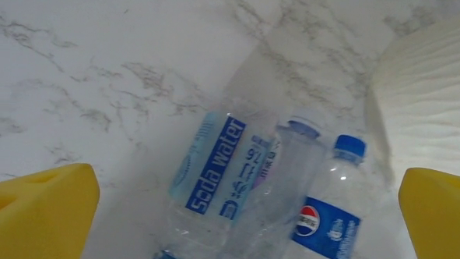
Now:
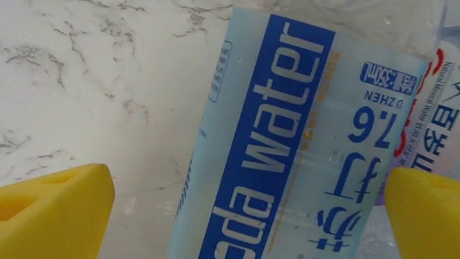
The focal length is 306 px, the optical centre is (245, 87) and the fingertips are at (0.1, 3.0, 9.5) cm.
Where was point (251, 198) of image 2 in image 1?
[213, 174]
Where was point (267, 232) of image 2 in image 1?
[216, 187]
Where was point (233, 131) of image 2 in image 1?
[211, 150]
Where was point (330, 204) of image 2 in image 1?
[238, 180]
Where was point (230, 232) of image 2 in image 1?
[203, 186]
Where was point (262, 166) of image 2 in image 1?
[218, 163]
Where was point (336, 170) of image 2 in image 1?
[241, 168]
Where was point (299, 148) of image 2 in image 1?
[231, 158]
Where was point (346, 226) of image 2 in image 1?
[242, 189]
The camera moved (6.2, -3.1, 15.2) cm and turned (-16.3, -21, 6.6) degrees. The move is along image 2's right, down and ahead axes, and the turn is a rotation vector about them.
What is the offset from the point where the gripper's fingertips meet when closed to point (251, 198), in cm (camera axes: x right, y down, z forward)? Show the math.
In image 1: (213, 174)
Lens distortion: small
With the camera's turn undone = (213, 174) rotated by (16.3, 21, -6.6) degrees = (332, 82)
Parallax in y = 82 - 198 = -116 px
Pixels from centre = 82 - 87 = -5 px
Depth = (focal length · move down - pixels from centre · move ahead) / parallax = (306 · (-3.1) - (-5) · 15.2) / (-116) = (-948.6 - (-76)) / (-116) = -872.6 / (-116) = 7.5 cm
Right of the camera = (x - centre x) · depth / focal length = (251 - 245) · 7.5 / 306 = 0.1 cm
Down from the camera = (y - centre y) · depth / focal length = (198 - 87) · 7.5 / 306 = 2.7 cm
Offset = (right, down, depth) - fingertips = (0.1, 2.7, 7.5) - (0.1, 3.0, 9.5) = (0.0, -0.3, -2.0) cm
Between the fingers? maybe
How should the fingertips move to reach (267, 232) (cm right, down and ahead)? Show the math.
In image 1: (216, 187)
Lens distortion: small
With the camera's turn undone = (216, 187) rotated by (16.3, 21, -6.6) degrees = (336, 94)
Parallax in y = 94 - 232 = -138 px
Pixels from centre = 94 - 87 = 7 px
Depth = (focal length · move down - pixels from centre · move ahead) / parallax = (306 · (-3.1) - 7 · 15.2) / (-138) = (-948.6 - 106.4) / (-138) = -1055 / (-138) = 7.6 cm
Right of the camera = (x - centre x) · depth / focal length = (267 - 245) · 7.6 / 306 = 0.5 cm
Down from the camera = (y - centre y) · depth / focal length = (232 - 87) · 7.6 / 306 = 3.6 cm
Offset = (right, down, depth) - fingertips = (0.5, 3.6, 7.6) - (0.1, 3.0, 9.5) = (0.4, 0.6, -1.9) cm
Between the fingers? yes
